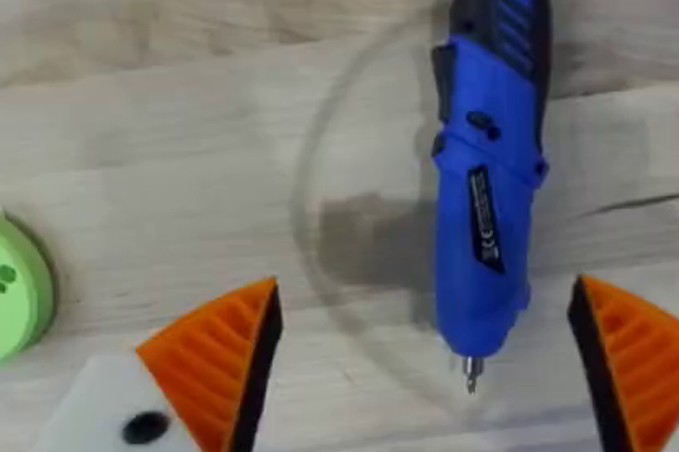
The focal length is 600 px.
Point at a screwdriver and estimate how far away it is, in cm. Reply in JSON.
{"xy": [492, 66], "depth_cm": 26.7}
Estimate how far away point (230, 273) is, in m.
0.330
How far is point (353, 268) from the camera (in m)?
0.329
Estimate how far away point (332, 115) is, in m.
0.309
